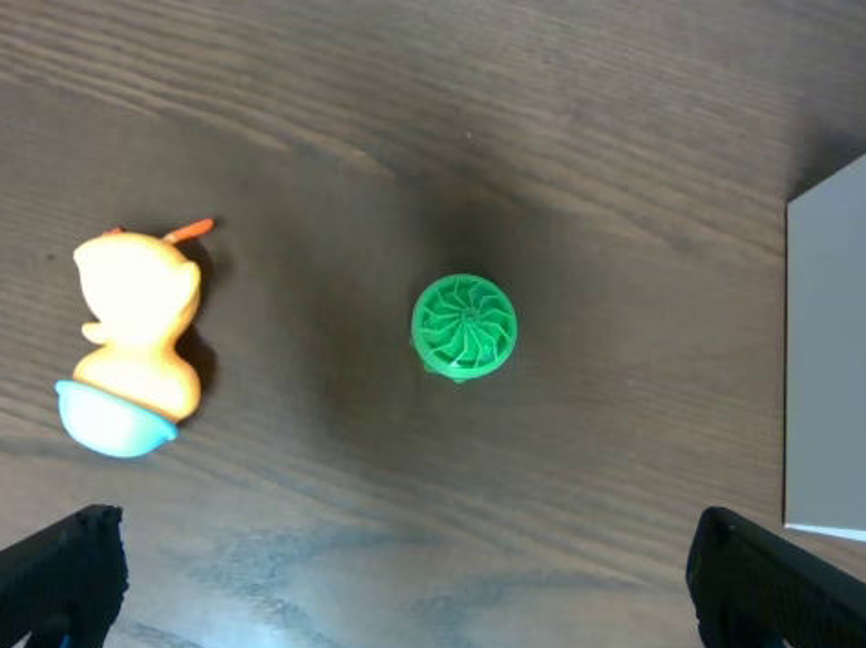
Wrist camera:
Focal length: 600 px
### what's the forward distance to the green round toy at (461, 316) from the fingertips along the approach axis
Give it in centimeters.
18.9 centimeters ahead.

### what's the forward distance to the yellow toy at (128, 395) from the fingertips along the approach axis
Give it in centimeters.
14.2 centimeters ahead.

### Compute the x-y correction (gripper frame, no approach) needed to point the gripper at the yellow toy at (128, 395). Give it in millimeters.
To center the yellow toy at (128, 395) on the tool axis, the gripper moves 114 millimeters to the left and 63 millimeters down.

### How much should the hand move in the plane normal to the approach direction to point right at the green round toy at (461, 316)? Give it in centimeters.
It's 3.0 centimeters to the right and 4.8 centimeters down.

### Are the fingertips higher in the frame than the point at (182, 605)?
Yes.

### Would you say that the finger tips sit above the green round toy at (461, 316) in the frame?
No.

